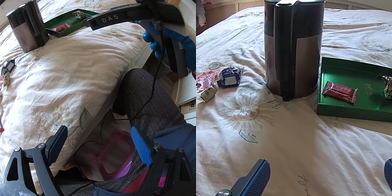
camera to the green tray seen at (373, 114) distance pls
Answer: 320 millimetres
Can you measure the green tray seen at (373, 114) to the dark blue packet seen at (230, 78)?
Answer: 374 millimetres
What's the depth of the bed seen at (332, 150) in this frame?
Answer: 250 millimetres
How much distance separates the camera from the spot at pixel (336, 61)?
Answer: 488 millimetres
